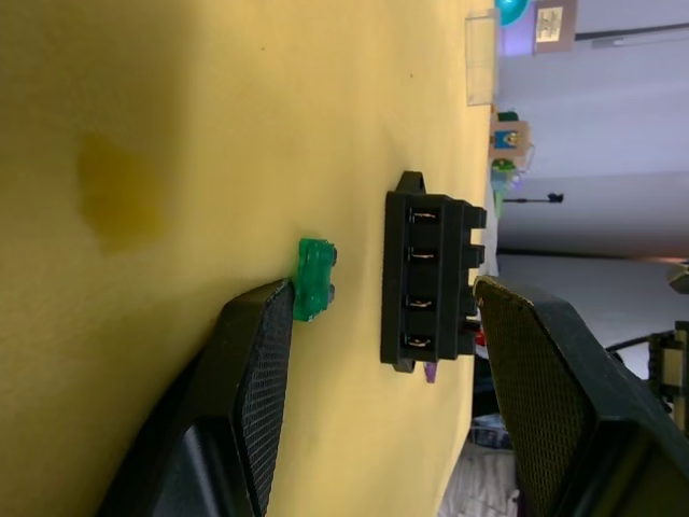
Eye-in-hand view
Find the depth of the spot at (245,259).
It's about 3.3 in away.
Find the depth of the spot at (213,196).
It's about 3.0 in away.
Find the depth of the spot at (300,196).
It's about 4.1 in away.
